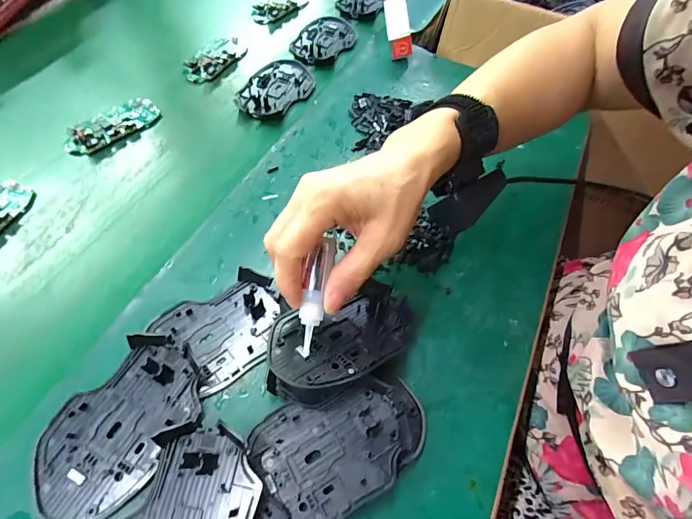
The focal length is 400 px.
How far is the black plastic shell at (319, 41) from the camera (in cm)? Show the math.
Edges: (299, 60), (348, 22)
Real size ≈ 8.6 cm
Size in pixels = √((348 − 299)² + (60 − 22)²) = 62 px
Depth = focal length × real size ÷ size in pixels = 400 × 8.6 ÷ 62 = 55.5 cm
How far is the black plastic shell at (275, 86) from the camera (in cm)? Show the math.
Edges: (243, 112), (306, 68)
Real size ≈ 9.3 cm
Size in pixels = √((306 − 243)² + (112 − 68)²) = 77 px
Depth = focal length × real size ÷ size in pixels = 400 × 9.3 ÷ 77 = 48.3 cm
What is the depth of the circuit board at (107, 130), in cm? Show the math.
Edges: (65, 149), (156, 106)
Real size ≈ 10.8 cm
Size in pixels = √((156 − 65)² + (149 − 106)²) = 101 px
Depth = focal length × real size ÷ size in pixels = 400 × 10.8 ÷ 101 = 42.8 cm
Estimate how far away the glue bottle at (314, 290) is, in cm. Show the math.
Edges: (325, 236), (300, 355)
Real size ≈ 8.1 cm
Size in pixels = √((325 − 300)² + (355 − 236)²) = 122 px
Depth = focal length × real size ÷ size in pixels = 400 × 8.1 ÷ 122 = 26.6 cm
